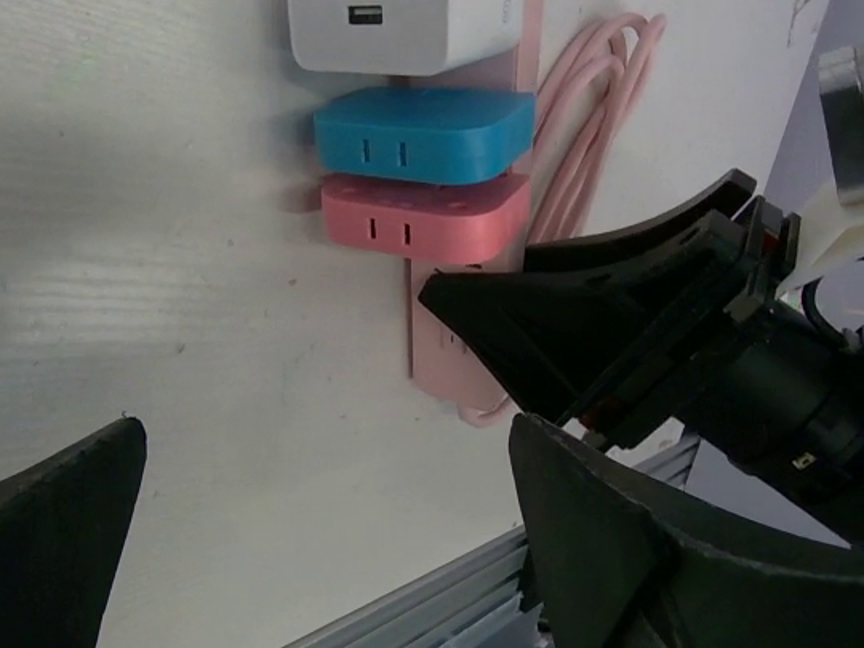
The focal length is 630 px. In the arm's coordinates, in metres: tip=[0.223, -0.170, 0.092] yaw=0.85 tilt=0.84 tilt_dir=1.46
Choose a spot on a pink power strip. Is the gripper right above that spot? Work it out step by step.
Pink power strip: pixel (439, 351)
Spot straight below the gripper: (161, 319)
Error right in the image: about 0.122 m
Error up in the image: about -0.043 m
Image right, in the arm's axes = (cos(yaw), sin(yaw)) = (cos(0.85), sin(0.85)) = (0.660, 0.751)
Image up, in the arm's axes = (-sin(yaw), cos(yaw)) = (-0.751, 0.660)
Move = error right * image right + error up * image up = 0.122 * (0.660, 0.751) + (-0.043) * (-0.751, 0.660) = (0.113, 0.063) m
Goal = tip + move = (0.223, -0.170) + (0.113, 0.063) = (0.336, -0.107) m
Length of the move = sqrt(0.113^2 + 0.063^2) = 0.129 m
Lined up (within 0.02 m)? 0.129 >= 0.02, so no
